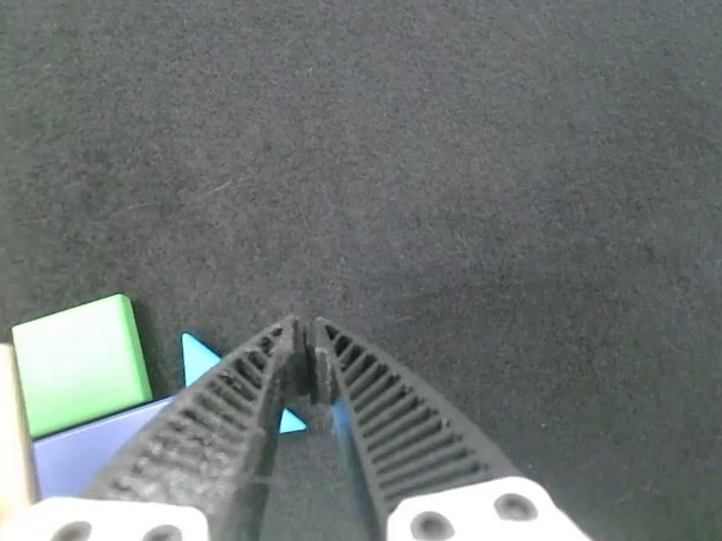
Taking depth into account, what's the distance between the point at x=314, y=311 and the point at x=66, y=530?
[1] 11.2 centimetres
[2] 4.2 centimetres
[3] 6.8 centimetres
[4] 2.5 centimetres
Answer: 1
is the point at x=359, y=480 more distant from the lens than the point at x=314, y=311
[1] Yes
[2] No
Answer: 2
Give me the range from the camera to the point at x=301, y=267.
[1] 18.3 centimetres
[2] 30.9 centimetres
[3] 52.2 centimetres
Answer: 1
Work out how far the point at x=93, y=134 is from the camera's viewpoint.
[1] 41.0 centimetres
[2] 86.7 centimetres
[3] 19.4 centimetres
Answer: 3
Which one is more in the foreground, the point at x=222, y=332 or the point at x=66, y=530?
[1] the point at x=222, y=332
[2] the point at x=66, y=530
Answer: 2
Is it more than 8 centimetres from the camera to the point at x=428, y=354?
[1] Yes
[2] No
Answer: 1
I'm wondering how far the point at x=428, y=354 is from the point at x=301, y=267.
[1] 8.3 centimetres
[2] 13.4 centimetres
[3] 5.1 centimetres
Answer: 3
